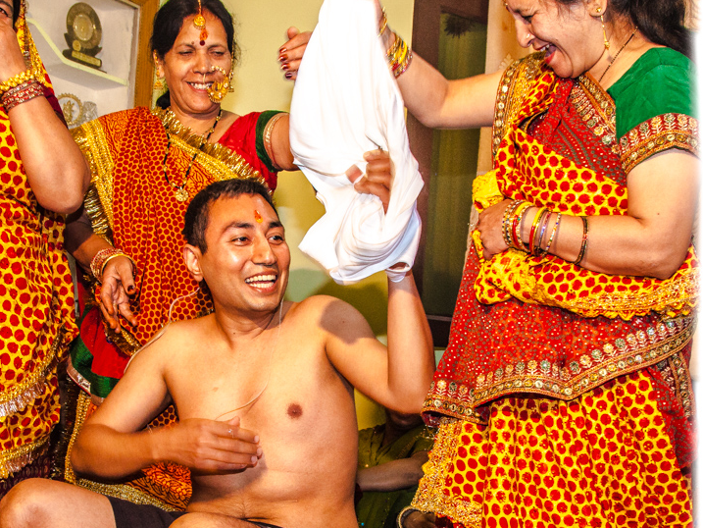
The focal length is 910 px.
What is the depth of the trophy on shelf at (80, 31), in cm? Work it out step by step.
Edge pixels: (83, 2), (83, 64)
Real size ≈ 26.9 cm
Size in pixels = 64 - 2 = 62 px
Depth = focal length · real size / size in pixels = 910 · 26.9 / 62 = 394.8 cm
